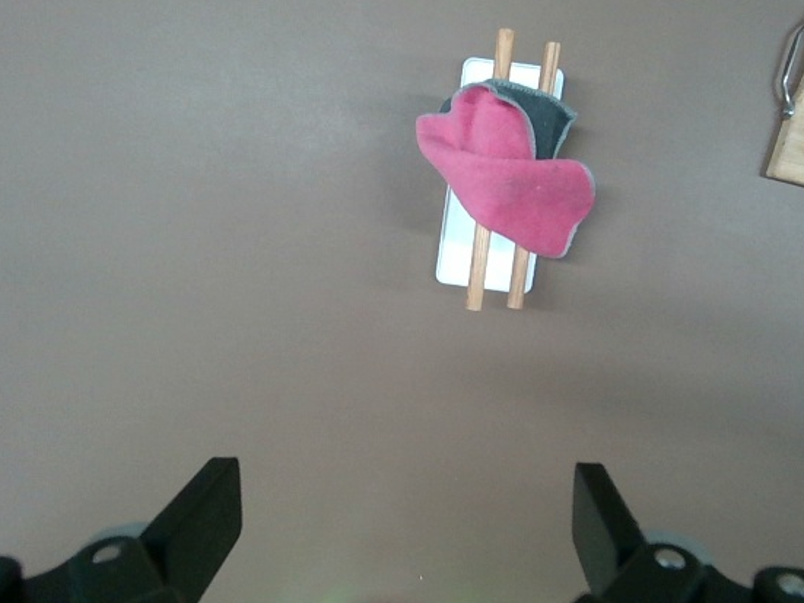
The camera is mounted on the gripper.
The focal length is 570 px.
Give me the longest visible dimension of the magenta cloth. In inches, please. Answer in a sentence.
I'd guess 6.5 inches.
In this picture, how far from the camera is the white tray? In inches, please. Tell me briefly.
24.3 inches, roughly.
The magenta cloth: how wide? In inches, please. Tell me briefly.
roughly 3.3 inches
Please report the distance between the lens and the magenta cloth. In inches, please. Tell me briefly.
About 19.5 inches from the camera.
